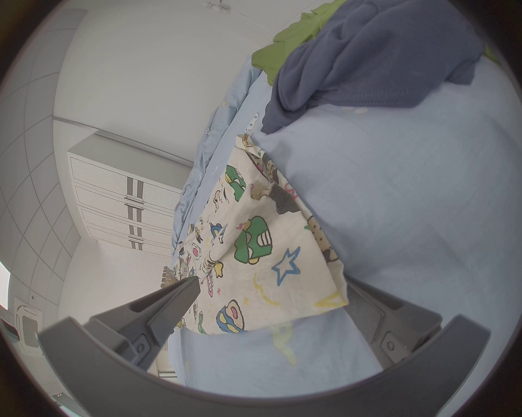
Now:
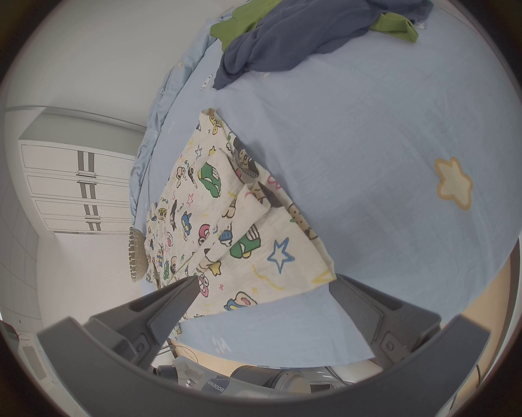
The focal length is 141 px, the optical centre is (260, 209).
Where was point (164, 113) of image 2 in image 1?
[209, 155]
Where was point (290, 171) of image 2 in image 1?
moved
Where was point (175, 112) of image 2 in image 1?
[219, 156]
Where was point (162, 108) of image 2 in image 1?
[208, 149]
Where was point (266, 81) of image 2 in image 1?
[365, 125]
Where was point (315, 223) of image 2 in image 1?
moved
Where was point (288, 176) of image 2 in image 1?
moved
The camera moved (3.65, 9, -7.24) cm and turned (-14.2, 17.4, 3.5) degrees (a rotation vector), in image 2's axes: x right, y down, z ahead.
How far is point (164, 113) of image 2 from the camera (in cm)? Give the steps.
Match in image 1: (209, 155)
Lens distortion: too large to triangulate
Depth ≈ 51.4 cm
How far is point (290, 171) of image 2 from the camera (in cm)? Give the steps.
Match in image 1: it moved, so can't triangulate
Depth ≈ 12.0 cm
